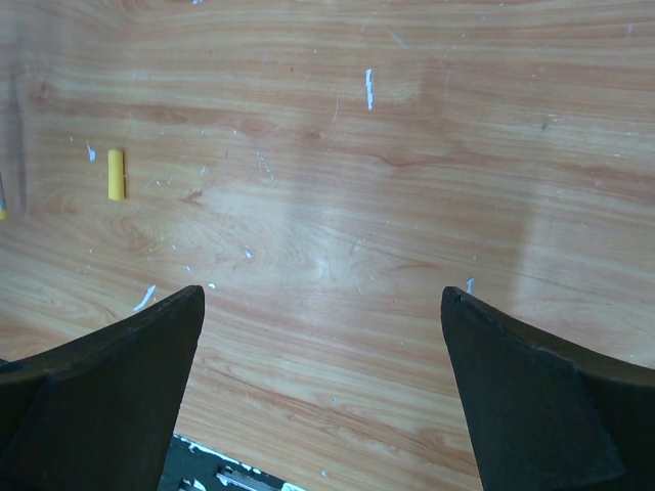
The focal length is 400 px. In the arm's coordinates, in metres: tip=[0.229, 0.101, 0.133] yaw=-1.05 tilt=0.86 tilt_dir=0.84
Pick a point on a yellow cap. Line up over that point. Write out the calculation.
Yellow cap: pixel (117, 164)
Where the gripper would land: (378, 262)
Error right in the image ≈ -0.222 m
Error up in the image ≈ 0.073 m
Image right, in the arm's axes = (cos(yaw), sin(yaw)) = (cos(-1.05), sin(-1.05)) = (0.498, -0.867)
Image up, in the arm's axes = (-sin(yaw), cos(yaw)) = (0.867, 0.498)
Move = error right * image right + error up * image up = -0.222 * (0.498, -0.867) + 0.073 * (0.867, 0.498) = (-0.047, 0.229) m
Goal = tip + move = (0.229, 0.101) + (-0.047, 0.229) = (0.182, 0.330) m
Distance to move = sqrt((-0.047)^2 + 0.229^2) = 0.234 m
Lined up before the move (within 0.02 m)? 0.234 >= 0.02, so no
